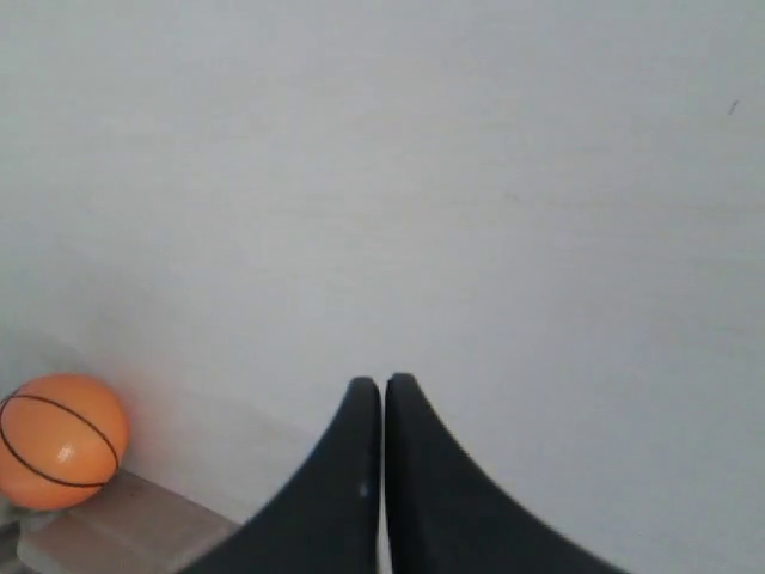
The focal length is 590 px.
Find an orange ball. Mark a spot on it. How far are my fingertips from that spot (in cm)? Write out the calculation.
Where the fingertips would meet: at (388, 429), depth ≈ 12.0 cm
Orange ball: at (60, 444), depth ≈ 25.2 cm
Ahead = object depth − fingertip depth = 25.2 − 12.0 = 13.2 cm
Right of the fingertips ≈ -13.7 cm
Down from the fingertips ≈ 4.3 cm
Distance = √(ahead² + right² + down²) = √(13.2² + (-13.7)² + 4.3²) = 19.5 cm
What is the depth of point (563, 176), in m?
0.195
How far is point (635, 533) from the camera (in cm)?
18.8
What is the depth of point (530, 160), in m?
0.200
